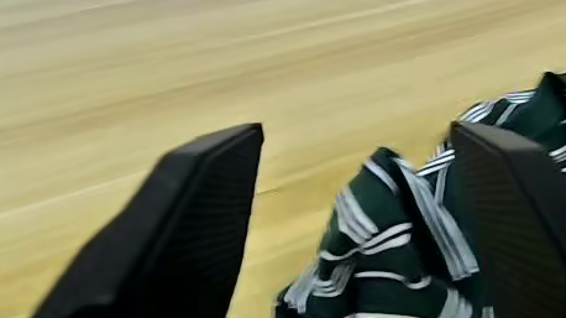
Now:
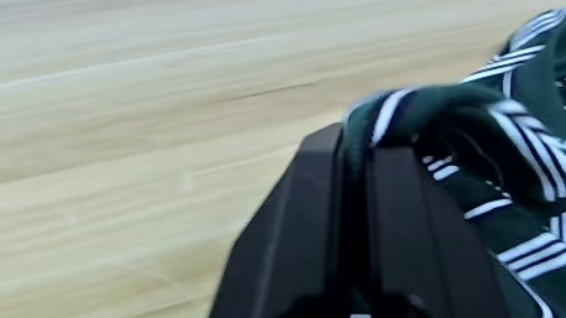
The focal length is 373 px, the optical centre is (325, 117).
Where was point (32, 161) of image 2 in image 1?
[27, 292]
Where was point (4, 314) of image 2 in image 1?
out of view
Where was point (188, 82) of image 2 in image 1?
hidden
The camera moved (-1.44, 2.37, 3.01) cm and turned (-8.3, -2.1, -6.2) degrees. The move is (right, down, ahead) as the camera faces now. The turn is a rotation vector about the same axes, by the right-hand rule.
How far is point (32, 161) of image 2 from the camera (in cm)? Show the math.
Match in image 1: (27, 292)
Lens distortion: small
Corrected for the turn = (27, 292) rotated by (8.3, 2.1, 6.2) degrees = (49, 197)
Shift in y = 197 - 161 = 36 px
Pixels from centre = 197 - 117 = 80 px
Depth = (focal length * move down - pixels from centre * move ahead) / shift = (373 * 2.37 - 80 * 3.01) / 36 = (884.01 - 240.8) / 36 = 643.21 / 36 = 17.9 cm
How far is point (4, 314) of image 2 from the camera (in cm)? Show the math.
Match in image 1: out of view, so can't triangulate
Depth by eye: about 13.3 cm
